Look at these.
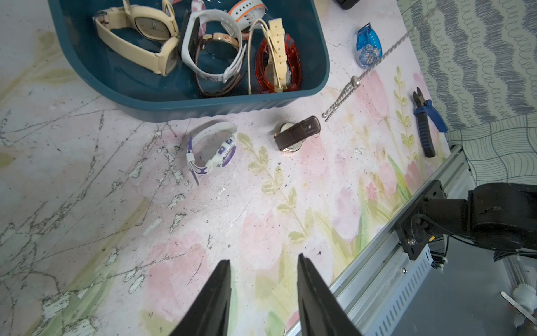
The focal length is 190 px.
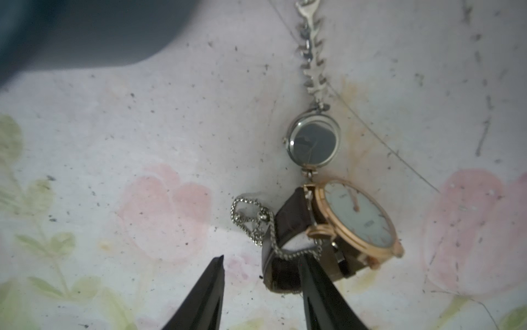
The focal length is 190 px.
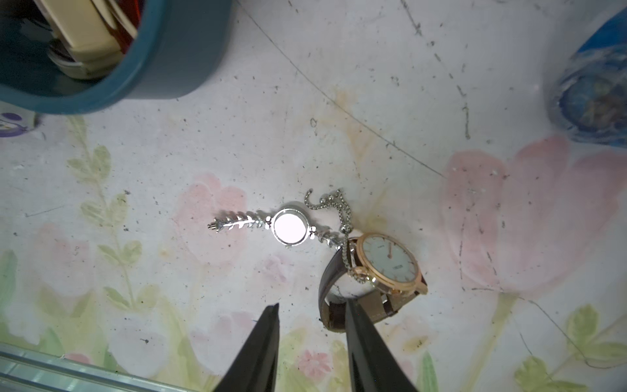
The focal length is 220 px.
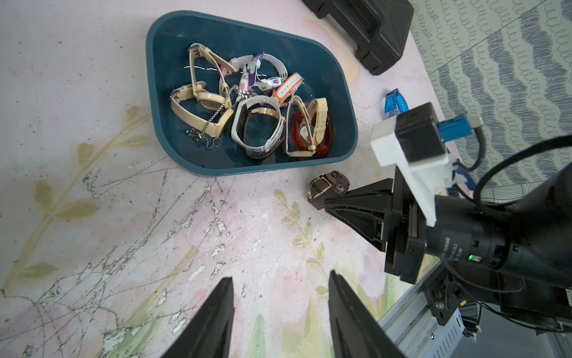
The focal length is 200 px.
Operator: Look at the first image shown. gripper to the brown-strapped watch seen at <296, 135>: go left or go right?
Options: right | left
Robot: right
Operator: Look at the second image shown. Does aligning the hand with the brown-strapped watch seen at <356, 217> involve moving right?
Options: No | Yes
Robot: Yes
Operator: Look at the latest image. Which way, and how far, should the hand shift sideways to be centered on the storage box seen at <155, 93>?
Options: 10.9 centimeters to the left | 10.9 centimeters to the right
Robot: 10.9 centimeters to the left
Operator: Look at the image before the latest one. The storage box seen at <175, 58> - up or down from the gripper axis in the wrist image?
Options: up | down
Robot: up
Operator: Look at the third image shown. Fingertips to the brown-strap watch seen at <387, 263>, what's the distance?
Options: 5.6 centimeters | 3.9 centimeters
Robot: 5.6 centimeters
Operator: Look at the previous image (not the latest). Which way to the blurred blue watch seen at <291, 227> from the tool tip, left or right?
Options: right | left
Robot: left
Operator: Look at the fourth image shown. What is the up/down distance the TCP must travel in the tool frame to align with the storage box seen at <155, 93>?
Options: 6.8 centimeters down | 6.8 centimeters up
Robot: 6.8 centimeters up
